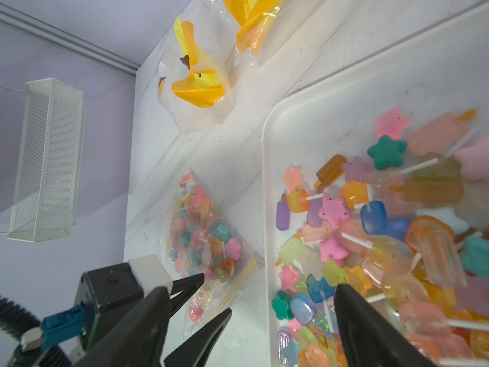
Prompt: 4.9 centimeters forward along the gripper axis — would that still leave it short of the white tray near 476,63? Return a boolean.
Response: true

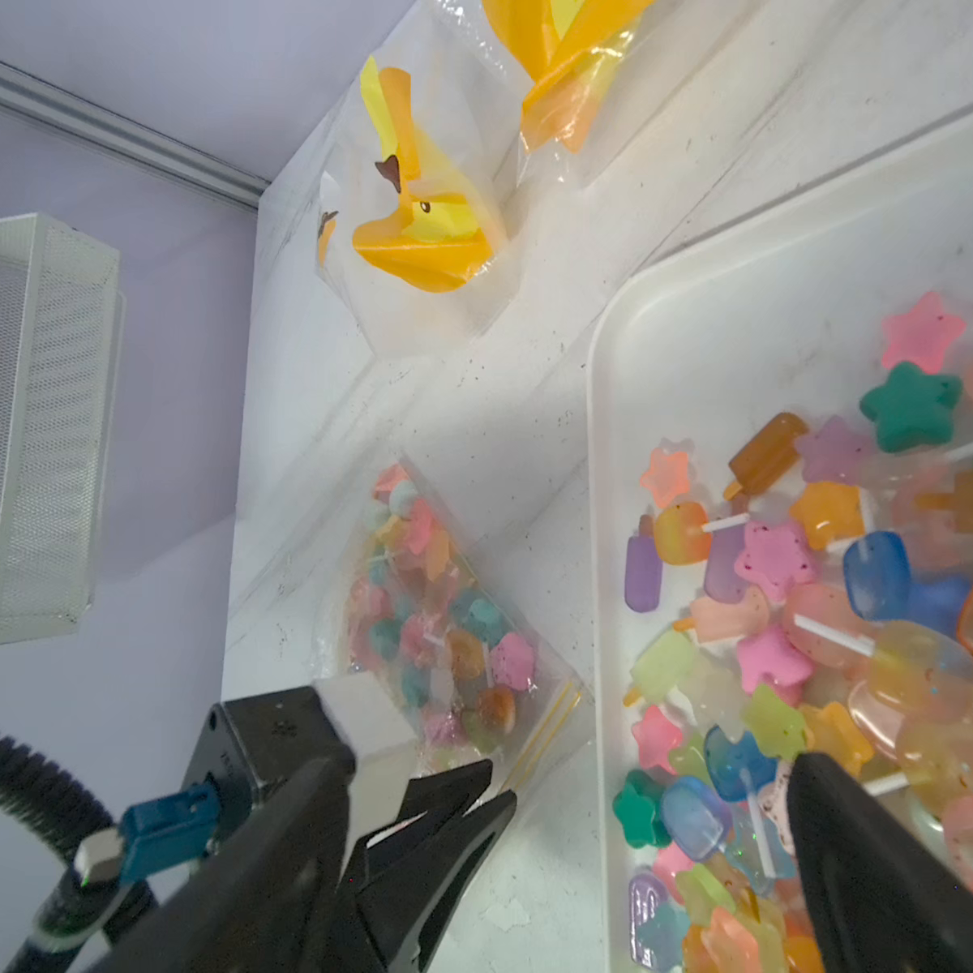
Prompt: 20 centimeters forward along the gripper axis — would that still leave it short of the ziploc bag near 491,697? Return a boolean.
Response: false

